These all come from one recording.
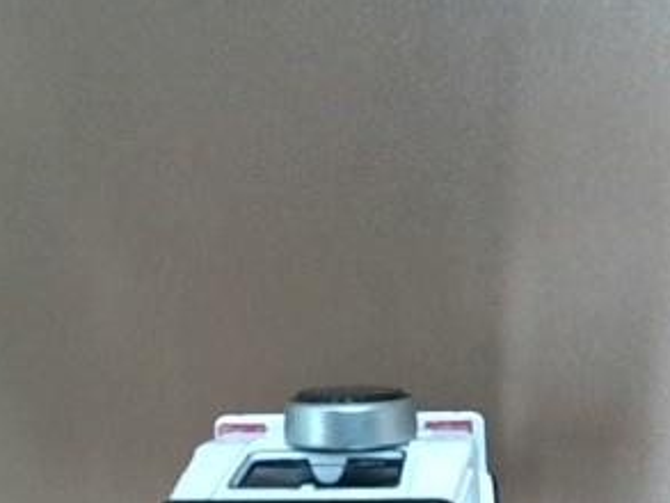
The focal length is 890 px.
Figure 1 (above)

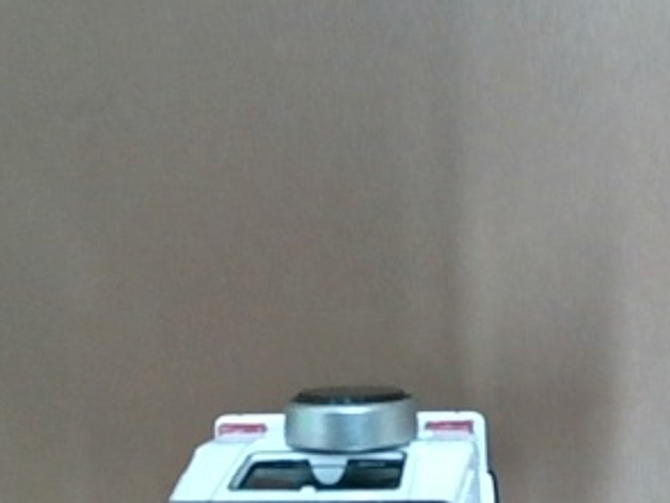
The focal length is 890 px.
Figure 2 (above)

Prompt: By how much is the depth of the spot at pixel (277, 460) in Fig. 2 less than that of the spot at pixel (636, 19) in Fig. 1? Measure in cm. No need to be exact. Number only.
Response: 3

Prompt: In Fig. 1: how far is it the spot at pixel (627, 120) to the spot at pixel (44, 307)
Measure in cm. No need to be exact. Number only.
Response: 12

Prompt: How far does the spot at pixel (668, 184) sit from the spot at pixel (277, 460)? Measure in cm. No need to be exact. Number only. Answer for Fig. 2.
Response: 9

